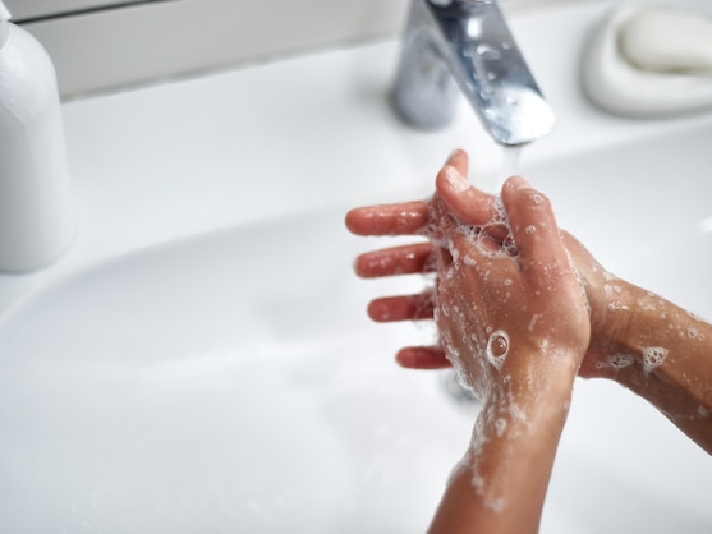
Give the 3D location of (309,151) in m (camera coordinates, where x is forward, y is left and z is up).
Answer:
(0.72, 0.04, 0.09)

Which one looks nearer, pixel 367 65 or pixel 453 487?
pixel 453 487

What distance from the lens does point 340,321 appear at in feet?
2.43

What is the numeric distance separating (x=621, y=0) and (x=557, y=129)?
18cm

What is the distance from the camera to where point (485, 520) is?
487mm

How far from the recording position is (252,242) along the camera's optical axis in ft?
2.27

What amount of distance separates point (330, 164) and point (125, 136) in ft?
0.50

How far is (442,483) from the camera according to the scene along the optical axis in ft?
2.23

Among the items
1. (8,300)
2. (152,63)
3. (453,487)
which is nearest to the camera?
(453,487)

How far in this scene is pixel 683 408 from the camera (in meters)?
0.59

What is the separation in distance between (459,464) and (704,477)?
27cm

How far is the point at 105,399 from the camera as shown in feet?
2.13

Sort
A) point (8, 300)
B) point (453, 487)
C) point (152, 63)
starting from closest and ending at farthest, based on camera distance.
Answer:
point (453, 487)
point (8, 300)
point (152, 63)

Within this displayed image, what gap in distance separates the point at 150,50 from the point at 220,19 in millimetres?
57

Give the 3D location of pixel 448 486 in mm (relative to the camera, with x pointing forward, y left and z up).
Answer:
(513, -50, -119)

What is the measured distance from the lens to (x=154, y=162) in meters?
0.70

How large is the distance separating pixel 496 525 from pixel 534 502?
0.03 m

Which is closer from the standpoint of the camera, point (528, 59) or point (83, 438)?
point (83, 438)

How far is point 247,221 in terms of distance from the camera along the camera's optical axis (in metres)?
0.68

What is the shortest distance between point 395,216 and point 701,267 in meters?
0.32

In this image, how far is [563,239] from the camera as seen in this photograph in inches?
23.4

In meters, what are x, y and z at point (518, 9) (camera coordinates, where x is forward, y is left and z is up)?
(0.83, -0.14, 0.23)

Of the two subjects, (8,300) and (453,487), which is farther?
(8,300)
